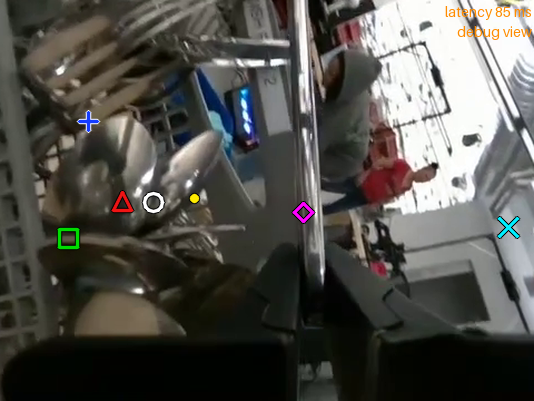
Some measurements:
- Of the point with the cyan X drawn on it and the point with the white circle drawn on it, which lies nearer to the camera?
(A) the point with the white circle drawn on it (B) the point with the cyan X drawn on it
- A
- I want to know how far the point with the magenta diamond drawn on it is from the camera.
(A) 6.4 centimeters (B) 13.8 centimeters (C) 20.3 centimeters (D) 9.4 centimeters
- D
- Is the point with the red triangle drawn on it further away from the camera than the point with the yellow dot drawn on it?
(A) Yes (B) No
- B
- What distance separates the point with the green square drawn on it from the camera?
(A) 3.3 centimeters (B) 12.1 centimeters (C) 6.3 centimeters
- B
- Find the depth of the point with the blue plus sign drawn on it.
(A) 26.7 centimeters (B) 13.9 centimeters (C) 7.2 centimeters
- B
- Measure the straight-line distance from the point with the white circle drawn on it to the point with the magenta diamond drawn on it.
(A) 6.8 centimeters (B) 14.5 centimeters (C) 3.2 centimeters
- A
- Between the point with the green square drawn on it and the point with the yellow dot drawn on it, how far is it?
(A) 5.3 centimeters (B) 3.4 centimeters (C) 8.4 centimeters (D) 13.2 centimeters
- A
